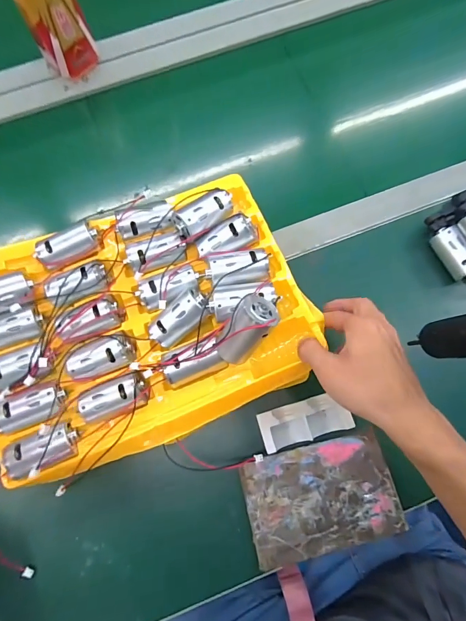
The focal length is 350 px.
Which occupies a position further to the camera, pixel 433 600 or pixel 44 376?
pixel 433 600

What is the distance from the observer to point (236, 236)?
345 millimetres

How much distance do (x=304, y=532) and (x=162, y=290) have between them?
0.276 metres

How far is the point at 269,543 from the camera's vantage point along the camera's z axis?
34.0 cm

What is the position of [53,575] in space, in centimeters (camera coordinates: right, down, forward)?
(-17.9, 26.4, 34.6)

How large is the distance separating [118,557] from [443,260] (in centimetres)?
47.8

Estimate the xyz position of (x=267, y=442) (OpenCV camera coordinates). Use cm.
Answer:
(3.4, 13.1, 34.6)

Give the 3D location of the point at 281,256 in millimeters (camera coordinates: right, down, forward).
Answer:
(49, -55, 356)

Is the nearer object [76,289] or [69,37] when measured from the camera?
[76,289]

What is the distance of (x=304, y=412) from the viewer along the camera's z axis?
356mm

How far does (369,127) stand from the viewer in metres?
1.196

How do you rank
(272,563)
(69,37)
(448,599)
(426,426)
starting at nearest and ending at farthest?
(426,426)
(272,563)
(448,599)
(69,37)

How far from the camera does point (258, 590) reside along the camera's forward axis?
0.502 m

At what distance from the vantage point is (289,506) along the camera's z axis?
349 millimetres

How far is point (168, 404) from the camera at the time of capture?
337 millimetres

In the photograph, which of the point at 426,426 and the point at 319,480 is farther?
the point at 319,480

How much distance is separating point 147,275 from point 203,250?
62mm

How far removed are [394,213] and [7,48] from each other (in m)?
1.007

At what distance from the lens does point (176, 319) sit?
13.06 inches

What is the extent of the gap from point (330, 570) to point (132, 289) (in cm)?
44.9

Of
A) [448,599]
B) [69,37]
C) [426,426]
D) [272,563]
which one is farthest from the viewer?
[69,37]

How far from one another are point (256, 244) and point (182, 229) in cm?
7.9

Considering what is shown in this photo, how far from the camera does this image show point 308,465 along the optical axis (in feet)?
1.177
